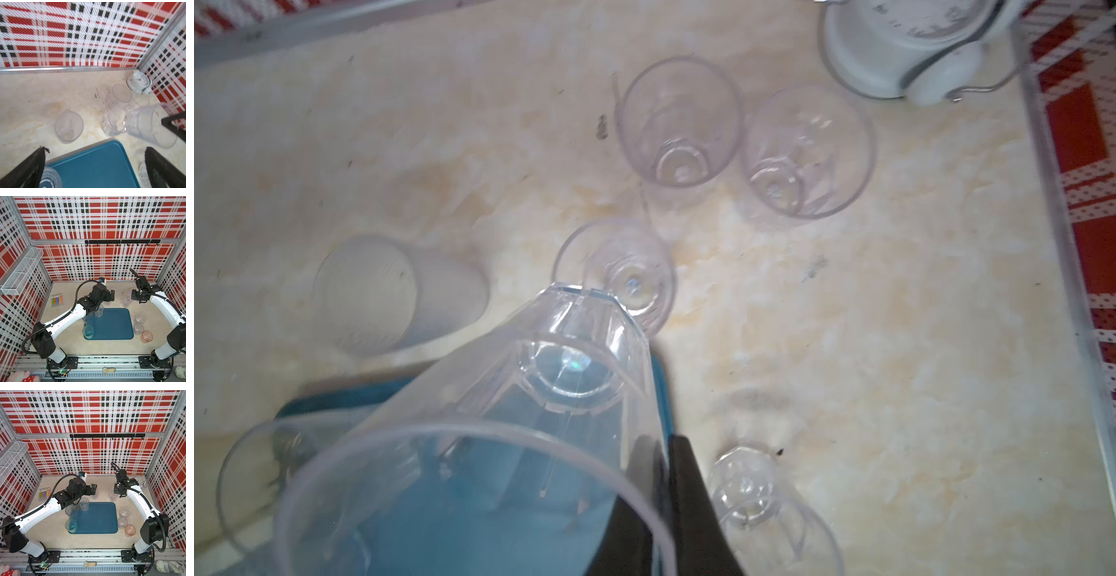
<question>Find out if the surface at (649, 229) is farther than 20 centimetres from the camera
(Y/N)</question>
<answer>Y</answer>
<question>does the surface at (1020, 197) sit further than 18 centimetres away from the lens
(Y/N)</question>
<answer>Y</answer>
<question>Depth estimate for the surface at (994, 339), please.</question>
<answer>28 centimetres</answer>
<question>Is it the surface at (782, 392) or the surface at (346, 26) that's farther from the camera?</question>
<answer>The surface at (346, 26)</answer>
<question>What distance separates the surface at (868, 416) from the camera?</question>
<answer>28 centimetres</answer>
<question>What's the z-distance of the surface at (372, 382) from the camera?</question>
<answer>32 centimetres</answer>
